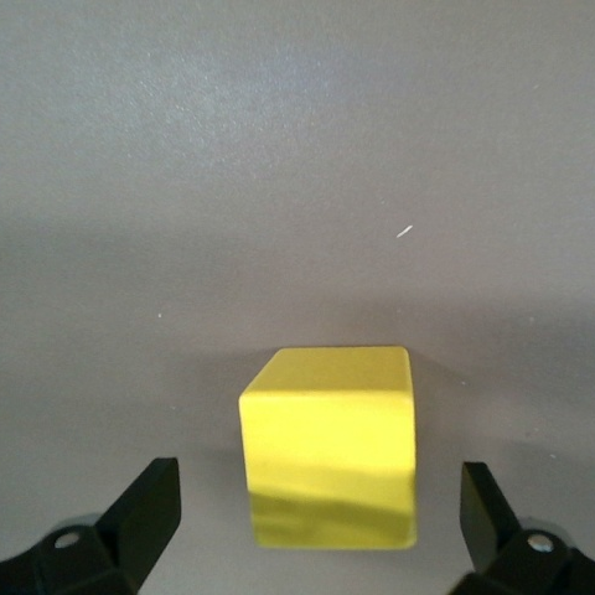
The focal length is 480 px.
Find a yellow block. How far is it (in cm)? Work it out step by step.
Pixel: (326, 412)
Endpoints: (245, 449), (415, 447)
Size in pixels = √((415 - 245)² + (449 - 447)²) = 170 px
Physical size ≈ 4.7 cm
Distance = focal length × physical size / size in pixels = 480 × 4.7 / 170 = 13.3 cm
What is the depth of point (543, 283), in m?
0.172
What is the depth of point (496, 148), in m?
0.165
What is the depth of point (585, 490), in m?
0.184
